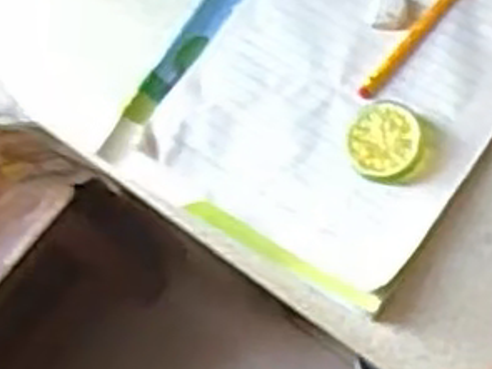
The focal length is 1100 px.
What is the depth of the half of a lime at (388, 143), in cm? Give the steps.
Edge pixels: (345, 143), (430, 143)
True size ~ 5.1 cm
Size in pixels = 430 - 345 = 85 px
Depth = focal length * true size / size in pixels = 1100 * 5.1 / 85 = 66.0 cm
